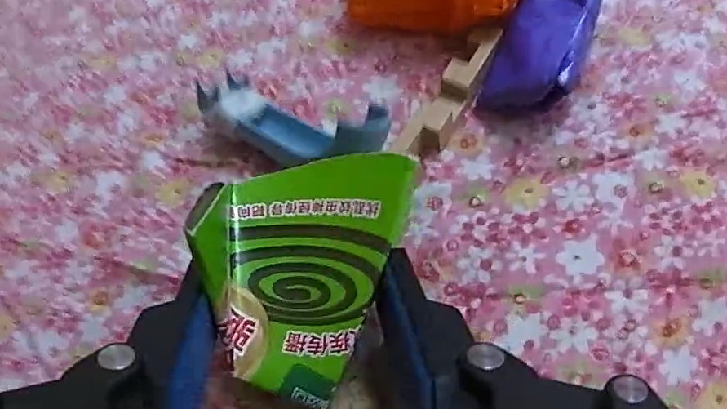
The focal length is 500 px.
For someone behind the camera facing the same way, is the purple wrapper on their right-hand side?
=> Yes.
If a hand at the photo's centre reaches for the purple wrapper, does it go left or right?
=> Right.
